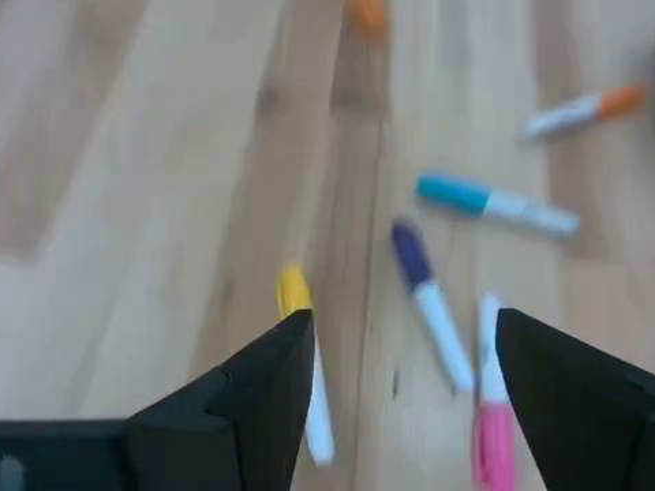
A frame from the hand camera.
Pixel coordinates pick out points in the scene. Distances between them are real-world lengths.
| point (205, 171) ↔ point (266, 388) distance | 19.9cm |
| depth reading for point (90, 321) | 21.5cm |
| point (266, 388) distance from viewpoint | 7.1cm |
